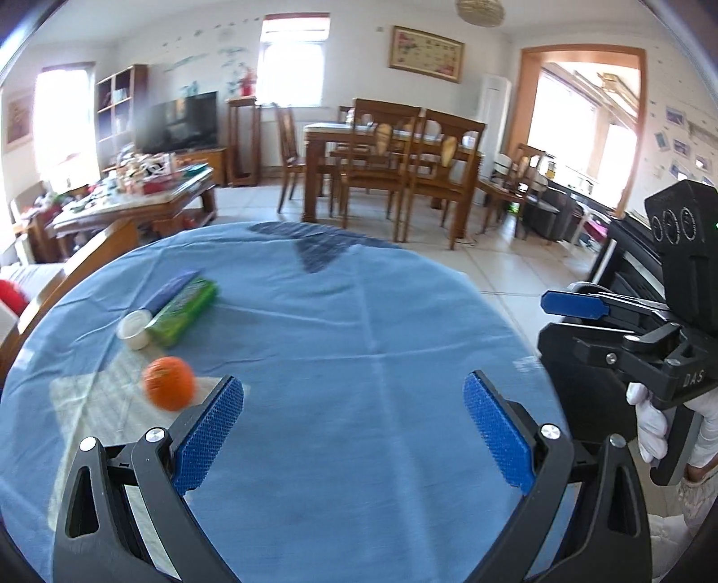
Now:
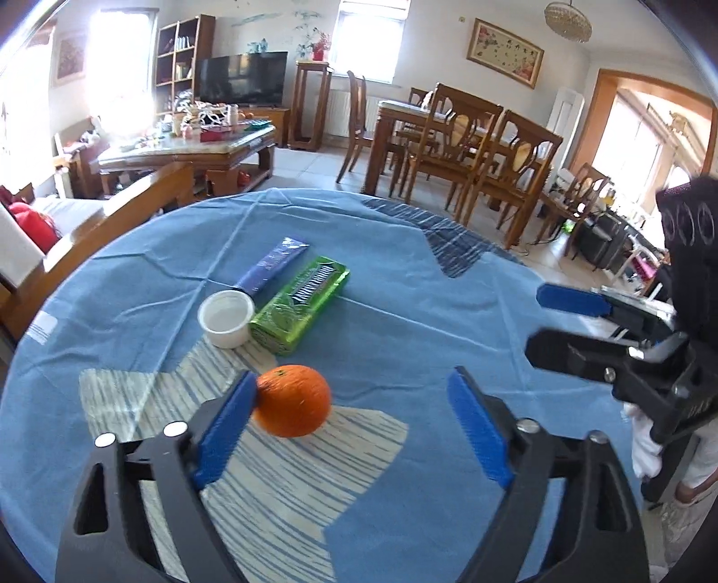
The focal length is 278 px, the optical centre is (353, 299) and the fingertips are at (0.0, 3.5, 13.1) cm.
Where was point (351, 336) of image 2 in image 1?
[216, 329]
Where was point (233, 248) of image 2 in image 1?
[146, 283]
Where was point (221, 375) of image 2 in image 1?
[133, 366]
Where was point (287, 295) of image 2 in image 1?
[171, 307]
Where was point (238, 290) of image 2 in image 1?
[143, 310]
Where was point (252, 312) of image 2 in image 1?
[148, 321]
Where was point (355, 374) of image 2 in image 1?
[213, 355]
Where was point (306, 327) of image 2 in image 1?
[182, 326]
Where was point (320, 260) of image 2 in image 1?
[199, 279]
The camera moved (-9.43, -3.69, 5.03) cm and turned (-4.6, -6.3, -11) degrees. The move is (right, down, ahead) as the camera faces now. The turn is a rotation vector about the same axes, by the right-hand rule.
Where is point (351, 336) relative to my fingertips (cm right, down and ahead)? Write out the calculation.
Same point in image 1: (216, 329)
Lens distortion: too large to triangulate
Depth ~ 18.3 cm
Right of the camera = (x - centre x) * depth / focal length = (351 - 353) * 18.3 / 278 = -0.1 cm
Down from the camera = (y - centre y) * depth / focal length = (336 - 299) * 18.3 / 278 = 2.4 cm
From the fingertips = (right, down, depth) - fingertips = (-0.1, 2.4, 18.3) - (0.0, 3.5, 13.1) = (-0.1, -1.1, 5.2) cm
Would closing now pinch that exact spot? no
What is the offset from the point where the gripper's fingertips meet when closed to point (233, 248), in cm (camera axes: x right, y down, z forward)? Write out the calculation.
Same point in image 1: (146, 283)
Lens distortion: too large to triangulate
Depth ~ 22.4 cm
Right of the camera ~ -10.6 cm
Down from the camera ~ -4.5 cm
From the fingertips = (right, down, depth) - fingertips = (-10.6, -4.5, 22.4) - (0.0, 3.5, 13.1) = (-10.6, -8.0, 9.3) cm
Would closing now pinch that exact spot? no
